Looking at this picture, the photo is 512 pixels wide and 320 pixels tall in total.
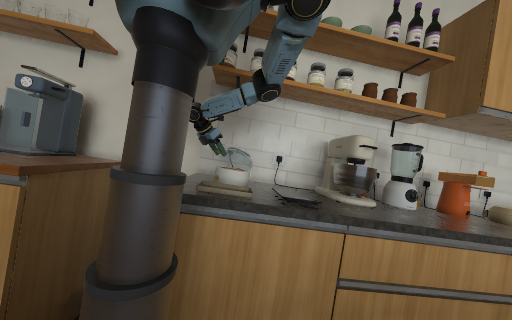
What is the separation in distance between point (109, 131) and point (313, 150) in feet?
4.23

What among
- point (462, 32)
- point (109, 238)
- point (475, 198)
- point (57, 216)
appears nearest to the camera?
point (109, 238)

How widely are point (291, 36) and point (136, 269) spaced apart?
1.912 ft

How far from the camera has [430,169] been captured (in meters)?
1.36

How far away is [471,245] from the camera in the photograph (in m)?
0.70

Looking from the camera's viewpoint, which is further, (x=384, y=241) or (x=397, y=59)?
(x=397, y=59)

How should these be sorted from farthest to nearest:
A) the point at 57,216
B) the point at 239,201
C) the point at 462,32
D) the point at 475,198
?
the point at 475,198 > the point at 462,32 > the point at 57,216 > the point at 239,201

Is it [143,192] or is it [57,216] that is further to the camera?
[57,216]

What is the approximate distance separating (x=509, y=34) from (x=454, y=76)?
26.5 centimetres

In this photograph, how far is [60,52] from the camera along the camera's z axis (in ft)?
3.56

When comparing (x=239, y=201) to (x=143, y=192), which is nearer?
(x=143, y=192)

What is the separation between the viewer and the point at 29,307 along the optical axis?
2.246ft

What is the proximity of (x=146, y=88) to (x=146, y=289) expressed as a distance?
31.8 centimetres

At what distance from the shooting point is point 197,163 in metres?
1.18

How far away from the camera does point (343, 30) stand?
3.402 ft

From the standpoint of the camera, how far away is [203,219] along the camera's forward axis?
1.959 feet

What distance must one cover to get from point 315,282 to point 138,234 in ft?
2.00

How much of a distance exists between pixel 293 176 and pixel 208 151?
584 mm

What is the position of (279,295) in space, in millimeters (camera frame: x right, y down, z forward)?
(80, 460, 629)

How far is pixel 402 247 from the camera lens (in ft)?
2.22

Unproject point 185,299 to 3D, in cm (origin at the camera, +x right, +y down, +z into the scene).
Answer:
(-22.7, 44.9, 59.5)

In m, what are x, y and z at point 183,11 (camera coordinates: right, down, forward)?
(-0.115, -0.237, 0.295)

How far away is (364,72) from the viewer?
1.29 m
